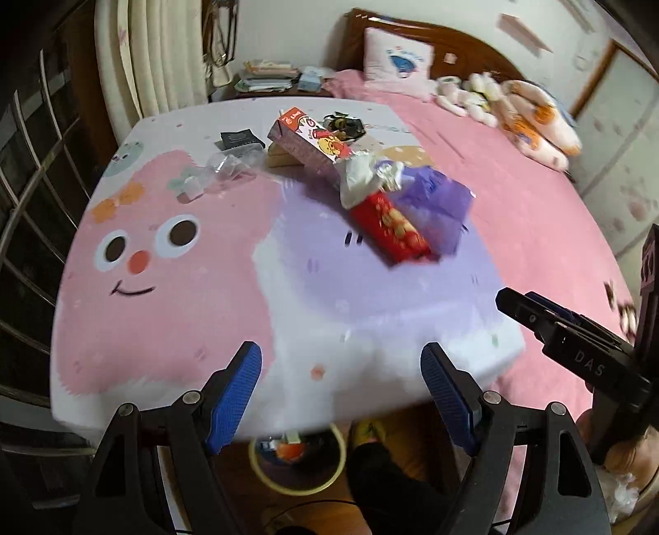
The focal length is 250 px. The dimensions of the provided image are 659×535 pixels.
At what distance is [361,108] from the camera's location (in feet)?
1.784

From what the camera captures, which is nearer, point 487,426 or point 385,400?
point 487,426

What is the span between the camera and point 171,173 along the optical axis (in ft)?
1.078

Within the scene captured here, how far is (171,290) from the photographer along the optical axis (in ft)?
0.798

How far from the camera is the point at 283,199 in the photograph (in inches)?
13.12

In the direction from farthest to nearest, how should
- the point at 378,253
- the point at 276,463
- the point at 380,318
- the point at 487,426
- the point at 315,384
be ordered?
1. the point at 276,463
2. the point at 378,253
3. the point at 380,318
4. the point at 315,384
5. the point at 487,426

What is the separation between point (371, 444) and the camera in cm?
71.8

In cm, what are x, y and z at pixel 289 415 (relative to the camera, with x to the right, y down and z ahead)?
(-4.8, 12.8, 21.3)

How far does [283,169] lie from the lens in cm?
36.6

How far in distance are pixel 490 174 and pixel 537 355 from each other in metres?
0.712

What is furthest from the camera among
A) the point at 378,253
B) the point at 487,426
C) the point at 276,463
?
the point at 276,463

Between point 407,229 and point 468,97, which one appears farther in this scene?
point 468,97

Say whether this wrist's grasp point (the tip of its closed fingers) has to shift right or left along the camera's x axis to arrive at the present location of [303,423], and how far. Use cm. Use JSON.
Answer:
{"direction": "left", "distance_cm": 3.5}

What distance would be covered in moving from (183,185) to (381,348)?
366mm

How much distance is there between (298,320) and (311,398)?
8.1cm

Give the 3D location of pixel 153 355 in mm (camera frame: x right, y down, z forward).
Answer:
(-197, 79, 206)

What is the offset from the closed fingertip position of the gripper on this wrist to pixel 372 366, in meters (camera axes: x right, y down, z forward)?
(0.033, 0.054, 0.121)

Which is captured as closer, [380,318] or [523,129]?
[380,318]

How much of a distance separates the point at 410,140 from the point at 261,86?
0.887 metres

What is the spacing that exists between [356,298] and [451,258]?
16.3 cm

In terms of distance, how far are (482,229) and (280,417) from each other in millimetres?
675

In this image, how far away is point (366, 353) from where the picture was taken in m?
0.256

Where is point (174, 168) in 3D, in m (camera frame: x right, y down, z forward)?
(-0.286, -0.194, 0.337)

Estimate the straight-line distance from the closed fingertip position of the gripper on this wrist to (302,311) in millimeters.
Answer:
139

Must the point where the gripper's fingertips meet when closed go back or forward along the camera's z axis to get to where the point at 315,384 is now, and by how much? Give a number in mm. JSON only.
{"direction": "forward", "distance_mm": 102}

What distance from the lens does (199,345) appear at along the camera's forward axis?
22.4 cm

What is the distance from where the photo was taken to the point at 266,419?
0.679 ft
